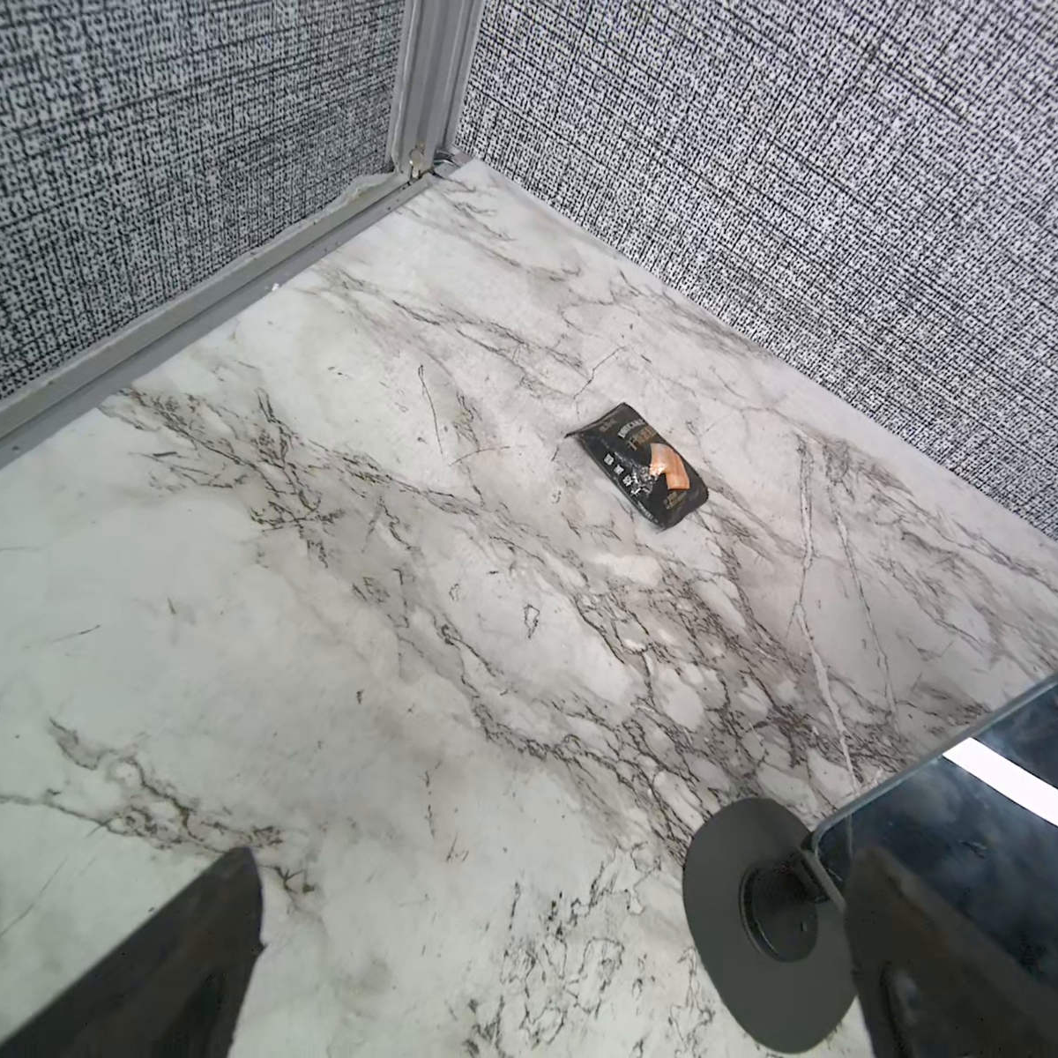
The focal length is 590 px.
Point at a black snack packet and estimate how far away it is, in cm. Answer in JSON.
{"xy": [663, 487], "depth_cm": 32.8}
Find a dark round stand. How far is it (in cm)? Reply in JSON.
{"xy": [763, 916], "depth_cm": 23.9}
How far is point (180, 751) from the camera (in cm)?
20.0
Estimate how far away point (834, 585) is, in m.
0.368
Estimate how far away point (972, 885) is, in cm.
18.0
